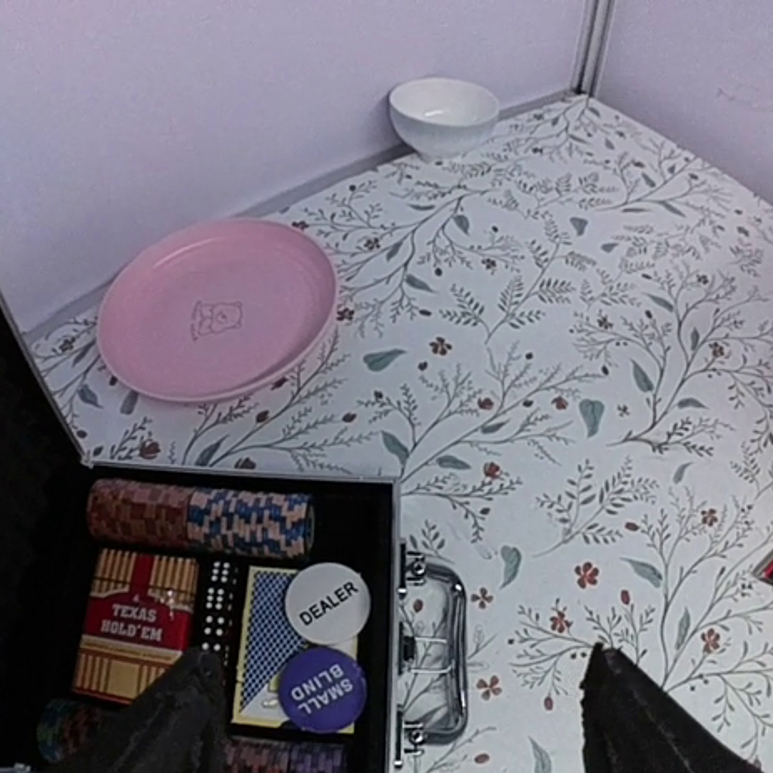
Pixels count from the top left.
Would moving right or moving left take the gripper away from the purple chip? Right
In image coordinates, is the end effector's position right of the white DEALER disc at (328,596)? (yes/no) Yes
